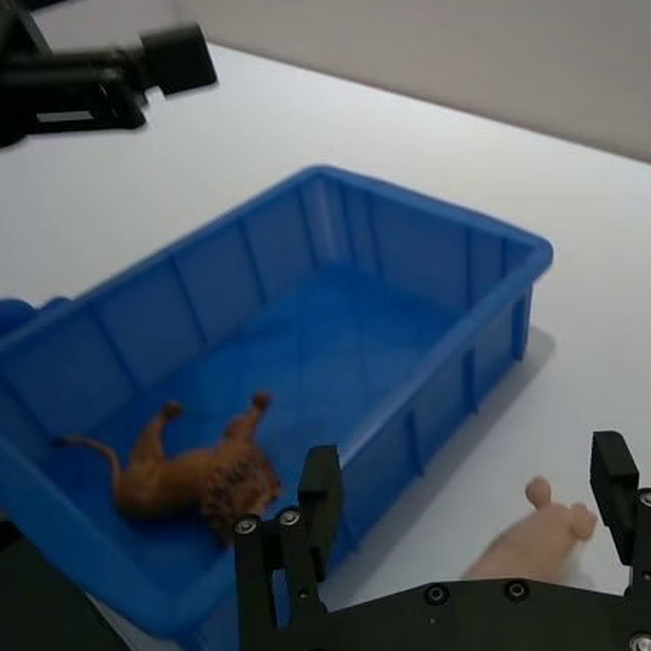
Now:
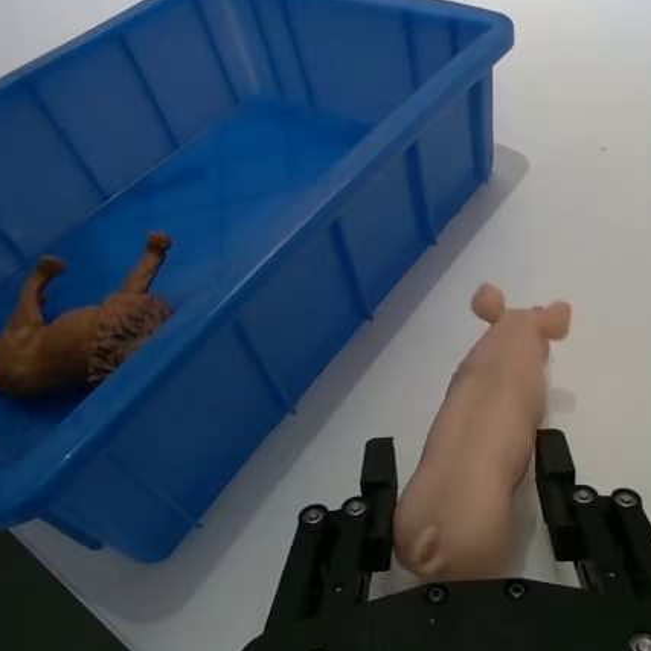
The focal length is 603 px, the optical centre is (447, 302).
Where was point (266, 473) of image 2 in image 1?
[332, 603]
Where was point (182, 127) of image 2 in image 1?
[273, 287]
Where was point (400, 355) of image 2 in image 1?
[444, 510]
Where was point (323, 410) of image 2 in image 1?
[380, 552]
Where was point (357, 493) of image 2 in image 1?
hidden
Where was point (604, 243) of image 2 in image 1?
[615, 424]
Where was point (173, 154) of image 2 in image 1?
[262, 309]
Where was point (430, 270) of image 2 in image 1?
[471, 435]
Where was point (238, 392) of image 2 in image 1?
hidden
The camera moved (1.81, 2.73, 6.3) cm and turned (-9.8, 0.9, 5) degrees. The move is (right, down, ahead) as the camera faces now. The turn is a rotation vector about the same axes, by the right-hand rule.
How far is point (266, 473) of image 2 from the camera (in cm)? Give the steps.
Same point in image 1: (332, 603)
Lens distortion: small
Without the rotation = (332, 603) rotated by (9.8, -0.9, -5) degrees = (351, 492)
Disparity in x = 351 − 266 = 85 px
Pixels from centre = 351 − 447 = -96 px
Depth = (focal length × move right − pixels from centre × move ahead) / disparity = (603 × 1.81 − (-96) × 6.3) / 85 = (1091.43 − (-604.8)) / 85 = 1696.23 / 85 = 20.0 cm
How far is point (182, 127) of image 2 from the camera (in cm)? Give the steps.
Same point in image 1: (273, 287)
Lens distortion: small
Without the rotation = (273, 287) rotated by (9.8, -0.9, -5) degrees = (254, 198)
Disparity in x = 254 − 182 = 72 px
Pixels from centre = 254 − 447 = -193 px
Depth = (focal length × move right − pixels from centre × move ahead) / disparity = (603 × 1.81 − (-193) × 6.3) / 72 = (1091.43 − (-1215.9)) / 72 = 2307.33 / 72 = 32.0 cm
